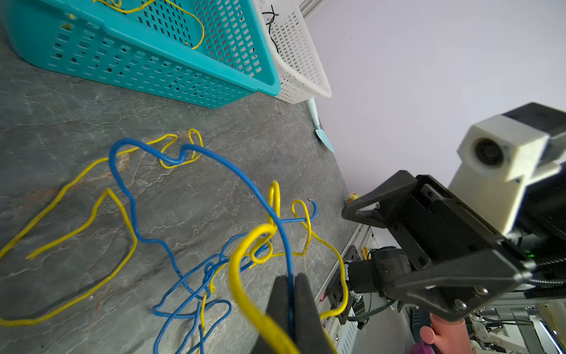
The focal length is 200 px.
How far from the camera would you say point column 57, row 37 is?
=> 14.1cm
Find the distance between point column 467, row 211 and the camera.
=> 17.1cm
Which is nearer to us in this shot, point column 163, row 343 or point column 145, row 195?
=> Point column 163, row 343
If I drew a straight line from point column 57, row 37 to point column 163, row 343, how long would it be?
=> 23.8cm
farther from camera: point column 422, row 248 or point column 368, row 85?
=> Point column 368, row 85
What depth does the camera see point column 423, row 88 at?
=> 59.9cm
